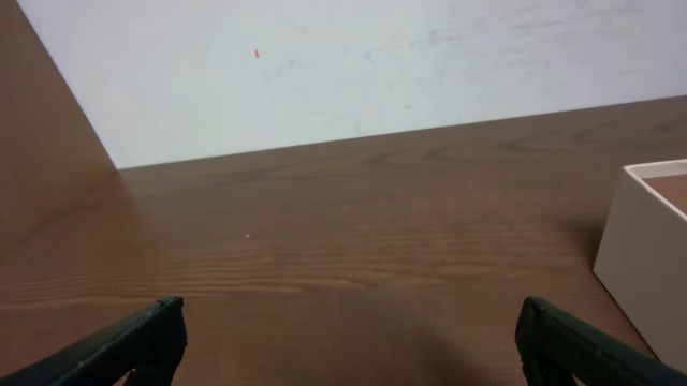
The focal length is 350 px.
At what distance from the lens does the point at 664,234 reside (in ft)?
0.67

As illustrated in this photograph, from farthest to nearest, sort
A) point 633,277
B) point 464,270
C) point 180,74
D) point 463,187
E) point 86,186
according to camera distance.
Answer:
point 86,186 → point 180,74 → point 463,187 → point 464,270 → point 633,277

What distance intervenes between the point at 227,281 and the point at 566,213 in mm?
360

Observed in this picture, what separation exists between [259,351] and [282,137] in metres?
0.41

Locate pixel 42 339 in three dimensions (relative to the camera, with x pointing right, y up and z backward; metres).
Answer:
(-0.295, -0.141, -0.335)

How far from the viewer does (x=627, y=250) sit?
0.797ft

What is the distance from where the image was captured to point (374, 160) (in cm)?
53.2

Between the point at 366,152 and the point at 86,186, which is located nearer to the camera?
the point at 366,152

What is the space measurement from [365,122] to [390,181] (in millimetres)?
166

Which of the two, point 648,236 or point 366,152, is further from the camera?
point 366,152

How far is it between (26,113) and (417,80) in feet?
2.02

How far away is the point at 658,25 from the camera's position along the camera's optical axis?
1.615 feet

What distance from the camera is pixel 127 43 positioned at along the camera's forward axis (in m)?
0.56

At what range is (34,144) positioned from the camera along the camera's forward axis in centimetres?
54.5

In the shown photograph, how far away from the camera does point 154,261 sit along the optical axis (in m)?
0.41

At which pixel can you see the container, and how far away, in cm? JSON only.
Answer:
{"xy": [641, 249], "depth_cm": 22.7}

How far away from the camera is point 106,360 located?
0.07 metres

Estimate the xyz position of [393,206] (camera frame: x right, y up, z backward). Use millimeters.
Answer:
(57, -15, -423)
